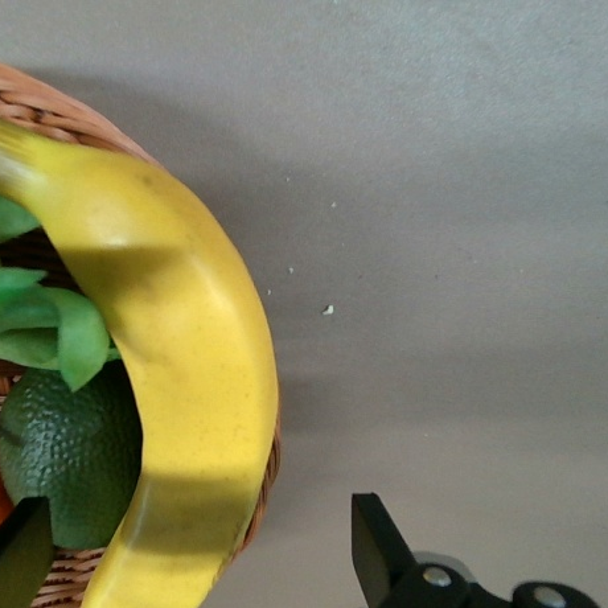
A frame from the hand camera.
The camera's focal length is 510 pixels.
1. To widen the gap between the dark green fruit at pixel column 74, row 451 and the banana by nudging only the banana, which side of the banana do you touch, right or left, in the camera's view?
Left
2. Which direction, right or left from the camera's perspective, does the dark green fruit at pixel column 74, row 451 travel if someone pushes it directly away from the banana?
Left
